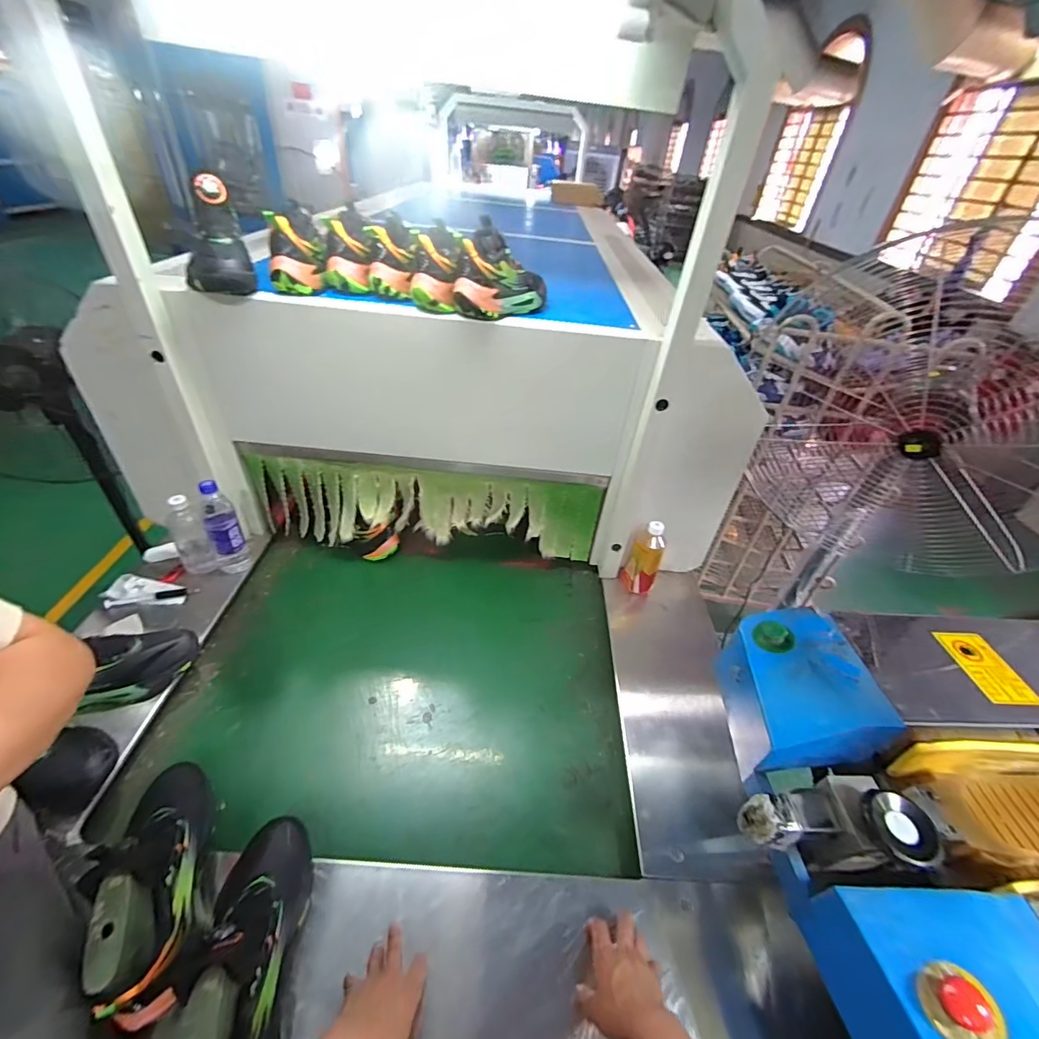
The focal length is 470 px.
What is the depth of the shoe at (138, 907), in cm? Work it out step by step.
Edges: (152, 782), (133, 1013)
Actual size across the view ≈ 27.4 cm
Size in pixels = √((152 − 133)² + (1013 − 782)²) = 232 px
Distance = focal length × actual size / size in pixels = 470 × 27.4 / 232 = 55.5 cm
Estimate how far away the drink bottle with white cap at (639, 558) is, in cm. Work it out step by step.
Edges: (659, 521), (631, 594)
Actual size across the view ≈ 17.3 cm
Size in pixels = √((659 − 631)² + (594 − 521)²) = 78 px
Distance = focal length × actual size / size in pixels = 470 × 17.3 / 78 = 104.2 cm
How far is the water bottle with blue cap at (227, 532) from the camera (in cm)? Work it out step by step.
Edges: (204, 480), (240, 571)
Actual size across the view ≈ 19.7 cm
Size in pixels = √((240 − 204)² + (571 − 480)²) = 98 px
Distance = focal length × actual size / size in pixels = 470 × 19.7 / 98 = 94.5 cm
